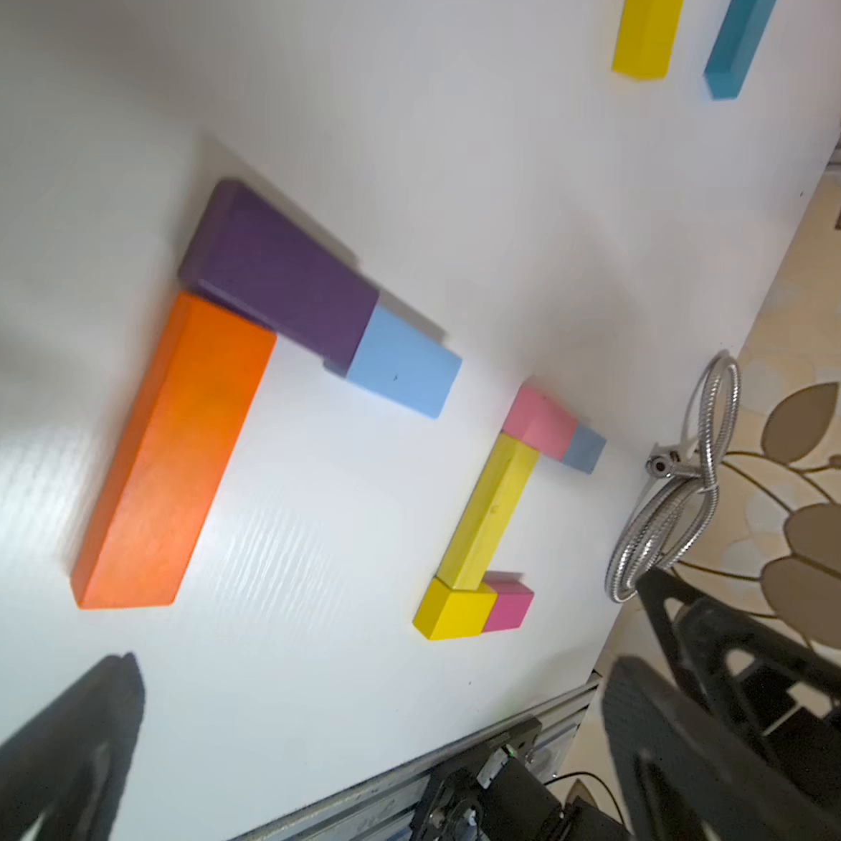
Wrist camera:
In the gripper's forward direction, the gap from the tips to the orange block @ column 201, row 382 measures 63mm.
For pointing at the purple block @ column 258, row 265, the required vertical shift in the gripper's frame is up.
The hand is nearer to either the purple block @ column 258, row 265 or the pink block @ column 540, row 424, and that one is the purple block.
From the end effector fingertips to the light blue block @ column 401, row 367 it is 113mm.
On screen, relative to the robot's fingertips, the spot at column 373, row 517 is higher.
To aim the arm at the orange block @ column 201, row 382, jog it 50mm left and 32mm up.
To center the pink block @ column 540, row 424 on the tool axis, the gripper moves 96mm right and 44mm down.
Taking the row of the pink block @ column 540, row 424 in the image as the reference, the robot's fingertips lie below it.
